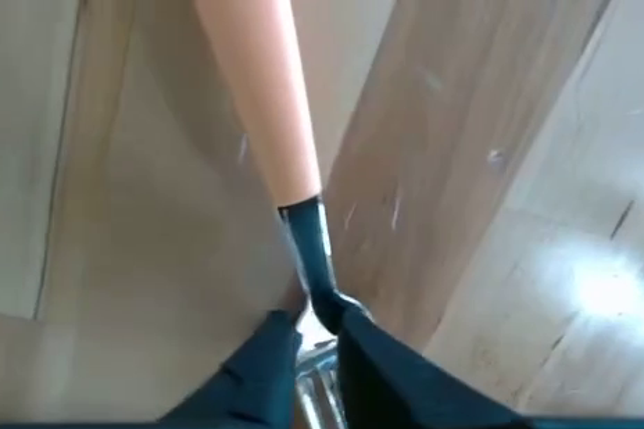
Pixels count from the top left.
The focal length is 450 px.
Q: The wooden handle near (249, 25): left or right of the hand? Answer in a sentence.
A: The lateral correction needed for the wooden handle near (249, 25) is to the left.
